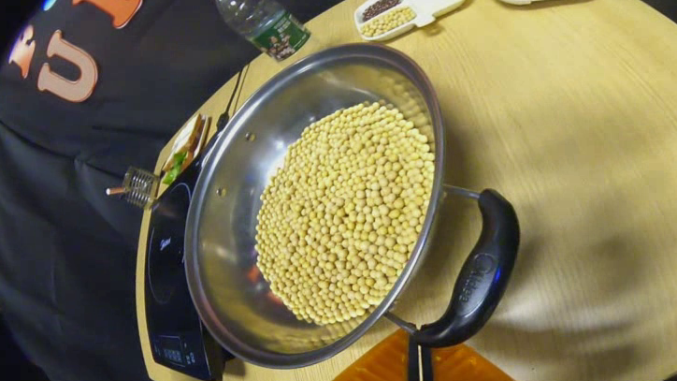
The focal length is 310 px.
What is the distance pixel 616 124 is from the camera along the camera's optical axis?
123 millimetres

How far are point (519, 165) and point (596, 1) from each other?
24.0cm

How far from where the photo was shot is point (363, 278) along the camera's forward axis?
7.53 inches

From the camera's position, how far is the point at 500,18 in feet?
0.724

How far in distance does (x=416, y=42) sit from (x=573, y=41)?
163 millimetres

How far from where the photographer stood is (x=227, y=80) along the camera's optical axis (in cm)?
69.0

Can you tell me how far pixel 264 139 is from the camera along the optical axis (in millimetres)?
303

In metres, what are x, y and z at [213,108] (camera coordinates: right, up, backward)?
(-0.296, 0.209, -0.626)

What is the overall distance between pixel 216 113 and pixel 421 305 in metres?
0.589

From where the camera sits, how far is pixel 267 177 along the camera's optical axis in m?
0.309

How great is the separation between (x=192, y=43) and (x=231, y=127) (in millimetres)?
479

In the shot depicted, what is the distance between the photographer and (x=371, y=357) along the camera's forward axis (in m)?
0.106

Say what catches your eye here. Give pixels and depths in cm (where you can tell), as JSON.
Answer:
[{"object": "wooden table", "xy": [634, 165], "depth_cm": 10.8}, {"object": "water bottle", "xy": [265, 20]}, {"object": "steel pot", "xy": [232, 230], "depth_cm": 29.4}, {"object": "black induction cooktop", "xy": [166, 277], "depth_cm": 35.5}]

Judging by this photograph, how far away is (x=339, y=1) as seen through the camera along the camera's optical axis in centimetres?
52.6

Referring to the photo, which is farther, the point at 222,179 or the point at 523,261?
the point at 222,179

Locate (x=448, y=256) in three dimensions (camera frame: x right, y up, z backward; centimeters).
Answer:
(6.6, -4.6, -17.0)

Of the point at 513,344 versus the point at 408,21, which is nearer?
the point at 513,344

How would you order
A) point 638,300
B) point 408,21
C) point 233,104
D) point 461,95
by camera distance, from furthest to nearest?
point 233,104, point 408,21, point 461,95, point 638,300
